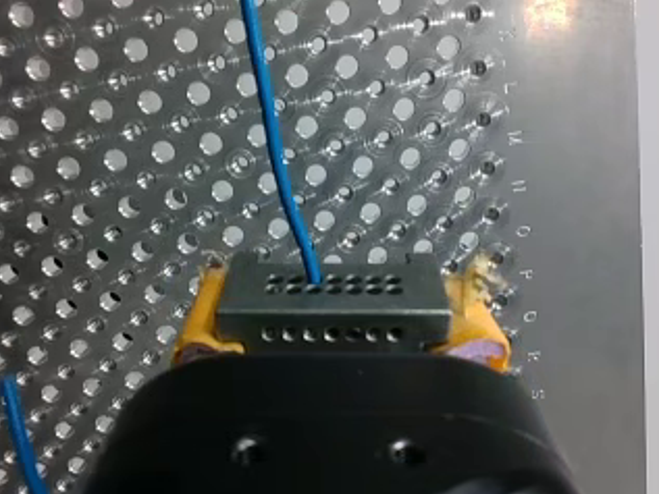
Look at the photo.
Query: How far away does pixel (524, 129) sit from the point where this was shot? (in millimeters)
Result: 256
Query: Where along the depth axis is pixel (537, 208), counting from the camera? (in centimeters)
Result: 26.5
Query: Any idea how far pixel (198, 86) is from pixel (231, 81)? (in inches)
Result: 0.5
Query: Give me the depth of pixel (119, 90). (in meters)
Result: 0.252
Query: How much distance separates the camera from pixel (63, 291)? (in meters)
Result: 0.277
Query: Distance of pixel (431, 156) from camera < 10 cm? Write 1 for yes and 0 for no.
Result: 0
